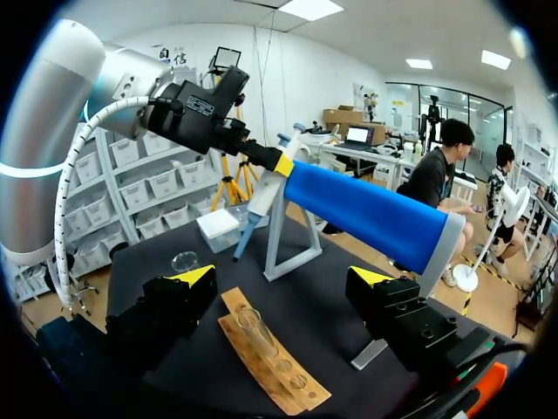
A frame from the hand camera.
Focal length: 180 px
Can you tell how far the rack seen at x=266, y=358 is from the camera?
Answer: roughly 7 inches
how far the rack seen at x=266, y=358 from the surface at x=390, y=62
Answer: roughly 209 inches
Compute the depth of the surface at x=316, y=295 in camera coordinates.
Answer: roughly 14 inches
